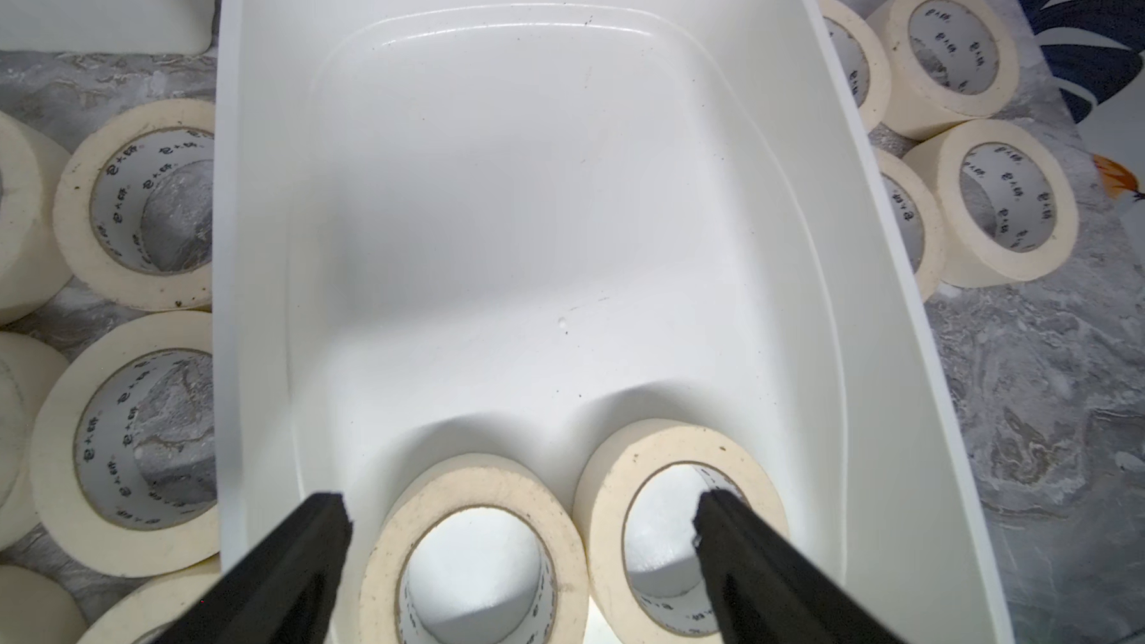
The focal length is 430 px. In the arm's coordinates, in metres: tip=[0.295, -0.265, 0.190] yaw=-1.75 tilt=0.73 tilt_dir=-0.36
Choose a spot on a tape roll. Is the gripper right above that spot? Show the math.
Tape roll: at (132, 201)
Spot straight below the gripper: (476, 438)
Gap right in the picture ≈ -0.206 m
Gap up in the picture ≈ 0.127 m
Picture right, in the arm's axes = (cos(yaw), sin(yaw)) = (cos(-1.75), sin(-1.75)) = (-0.178, -0.984)
Picture up, in the arm's axes = (-sin(yaw), cos(yaw)) = (0.984, -0.178)
Move = gap right × picture right + gap up × picture up = -0.206 × (-0.178, -0.984) + 0.127 × (0.984, -0.178) = (0.162, 0.180) m
New position = tip + move = (0.295, -0.265) + (0.162, 0.180) = (0.457, -0.085) m
Distance to move = √(0.162² + 0.180²) = 0.242 m
Lined up (within 0.02 m)? 0.242 ≥ 0.02, so no
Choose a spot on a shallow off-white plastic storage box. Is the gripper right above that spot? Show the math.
Shallow off-white plastic storage box: at (554, 223)
Spot straight below the gripper: (476, 438)
Gap right in the picture ≈ 0.049 m
Gap up in the picture ≈ 0.131 m
Picture right, in the arm's axes = (cos(yaw), sin(yaw)) = (cos(-1.75), sin(-1.75)) = (-0.178, -0.984)
Picture up, in the arm's axes = (-sin(yaw), cos(yaw)) = (0.984, -0.178)
Move = gap right × picture right + gap up × picture up = 0.049 × (-0.178, -0.984) + 0.131 × (0.984, -0.178) = (0.120, -0.072) m
New position = tip + move = (0.295, -0.265) + (0.120, -0.072) = (0.415, -0.337) m
Distance to move = √(0.120² + (-0.072)²) = 0.140 m
Lined up (within 0.02 m)? 0.140 ≥ 0.02, so no
